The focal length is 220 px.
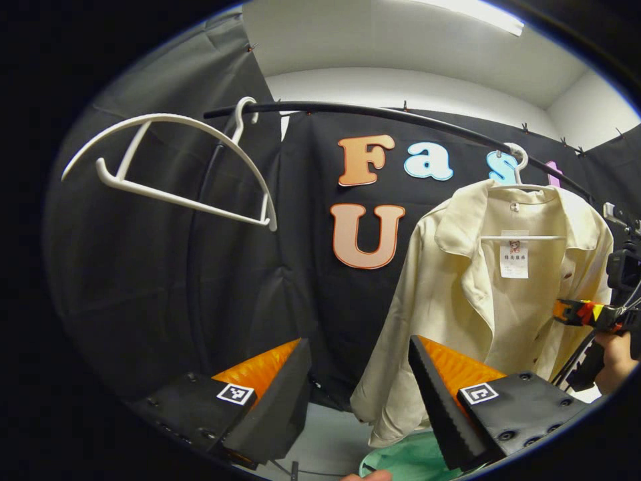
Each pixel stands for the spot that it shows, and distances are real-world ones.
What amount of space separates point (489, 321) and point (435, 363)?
7.06 inches

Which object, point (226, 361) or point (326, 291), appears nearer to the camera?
point (226, 361)

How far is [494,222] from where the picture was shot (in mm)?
235

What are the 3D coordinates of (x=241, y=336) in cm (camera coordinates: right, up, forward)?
(-30.9, -39.1, 68.0)

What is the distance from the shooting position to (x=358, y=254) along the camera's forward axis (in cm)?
87.8

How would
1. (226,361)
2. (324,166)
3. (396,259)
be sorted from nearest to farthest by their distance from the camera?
(226,361)
(396,259)
(324,166)

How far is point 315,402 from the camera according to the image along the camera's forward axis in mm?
888

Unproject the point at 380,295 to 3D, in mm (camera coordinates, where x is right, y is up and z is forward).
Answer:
(238, -257, 818)

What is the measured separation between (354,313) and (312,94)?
5.659 feet

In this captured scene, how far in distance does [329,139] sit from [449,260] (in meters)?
1.04

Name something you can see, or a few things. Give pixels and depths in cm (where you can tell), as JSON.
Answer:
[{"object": "dark curved rail", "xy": [400, 117], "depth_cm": 20.5}, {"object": "white hanger", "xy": [521, 183]}]

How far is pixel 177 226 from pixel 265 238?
45.5 cm

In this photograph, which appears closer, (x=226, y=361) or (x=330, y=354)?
(x=226, y=361)

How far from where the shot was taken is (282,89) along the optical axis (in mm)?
1414

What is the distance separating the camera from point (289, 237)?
1005mm

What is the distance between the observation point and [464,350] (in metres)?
0.20

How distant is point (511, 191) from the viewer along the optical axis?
217 mm

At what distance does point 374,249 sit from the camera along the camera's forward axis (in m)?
0.87
